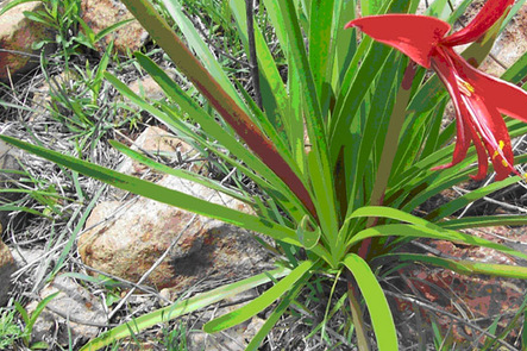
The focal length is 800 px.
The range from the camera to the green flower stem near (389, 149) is 0.527 m.
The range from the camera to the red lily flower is 0.439 m.
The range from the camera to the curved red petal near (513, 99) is 0.427 m.
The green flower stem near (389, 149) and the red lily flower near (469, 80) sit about 0.106 m from each other.
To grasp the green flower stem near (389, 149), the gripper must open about 0.010 m.
